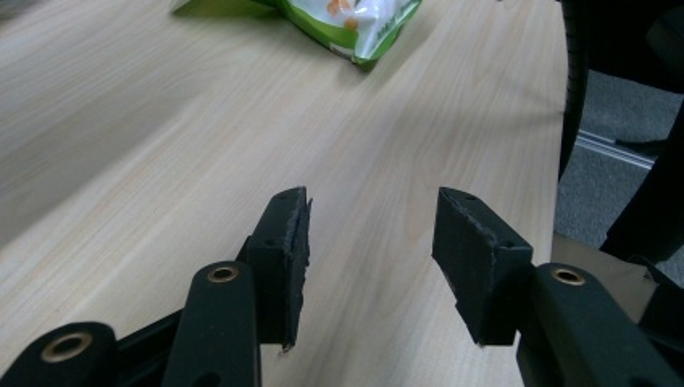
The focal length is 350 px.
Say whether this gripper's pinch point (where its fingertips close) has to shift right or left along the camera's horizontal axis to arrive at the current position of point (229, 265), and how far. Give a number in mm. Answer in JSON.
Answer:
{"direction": "left", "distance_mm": 33}

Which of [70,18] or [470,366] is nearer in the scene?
[470,366]

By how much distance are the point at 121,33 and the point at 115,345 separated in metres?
0.300

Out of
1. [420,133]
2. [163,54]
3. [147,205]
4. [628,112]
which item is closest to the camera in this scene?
[147,205]

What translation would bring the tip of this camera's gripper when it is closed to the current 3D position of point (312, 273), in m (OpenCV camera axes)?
(-0.024, 0.030, 0.053)

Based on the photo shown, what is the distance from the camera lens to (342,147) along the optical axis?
21.7 cm

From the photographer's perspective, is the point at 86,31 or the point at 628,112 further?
the point at 628,112

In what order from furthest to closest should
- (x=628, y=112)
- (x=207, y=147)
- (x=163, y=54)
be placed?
1. (x=628, y=112)
2. (x=163, y=54)
3. (x=207, y=147)

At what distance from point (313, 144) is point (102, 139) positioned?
0.126 meters

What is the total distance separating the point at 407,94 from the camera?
0.254m

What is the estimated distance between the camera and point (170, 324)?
66mm

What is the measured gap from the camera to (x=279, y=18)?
305 mm

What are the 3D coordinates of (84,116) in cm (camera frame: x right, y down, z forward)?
(-16.2, -4.8, 21.8)

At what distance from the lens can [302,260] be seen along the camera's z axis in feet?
0.301

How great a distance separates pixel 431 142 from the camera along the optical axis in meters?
0.226

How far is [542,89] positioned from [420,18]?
12.8 cm

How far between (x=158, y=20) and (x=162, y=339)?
1.009ft

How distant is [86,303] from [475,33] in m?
0.343

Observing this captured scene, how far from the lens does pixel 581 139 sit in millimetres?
1182

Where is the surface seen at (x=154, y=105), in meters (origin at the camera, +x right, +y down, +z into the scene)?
(-0.123, -0.058, 0.228)

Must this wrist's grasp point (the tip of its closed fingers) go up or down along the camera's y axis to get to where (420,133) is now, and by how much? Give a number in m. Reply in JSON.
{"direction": "up", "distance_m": 0.047}

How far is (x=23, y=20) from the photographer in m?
0.277

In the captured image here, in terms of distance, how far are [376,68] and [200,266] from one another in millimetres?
193

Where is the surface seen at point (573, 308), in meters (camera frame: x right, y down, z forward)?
(0.041, 0.020, 0.061)

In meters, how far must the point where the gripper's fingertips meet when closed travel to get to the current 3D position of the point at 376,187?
0.088

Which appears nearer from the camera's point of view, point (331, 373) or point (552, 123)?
point (331, 373)

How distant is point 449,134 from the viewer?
0.232 meters
